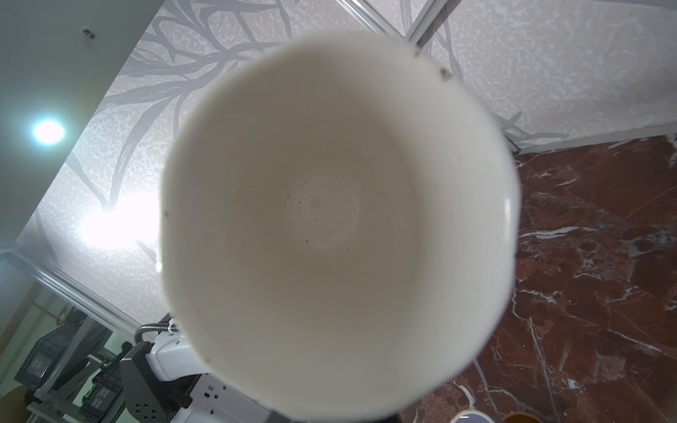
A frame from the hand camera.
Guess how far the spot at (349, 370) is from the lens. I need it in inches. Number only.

2.7

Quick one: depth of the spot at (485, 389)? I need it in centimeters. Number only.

35.5

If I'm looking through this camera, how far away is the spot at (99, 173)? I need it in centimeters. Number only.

63.7

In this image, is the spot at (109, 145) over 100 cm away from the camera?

no

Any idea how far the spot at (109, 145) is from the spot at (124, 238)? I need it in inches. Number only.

9.4

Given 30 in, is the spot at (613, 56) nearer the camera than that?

yes

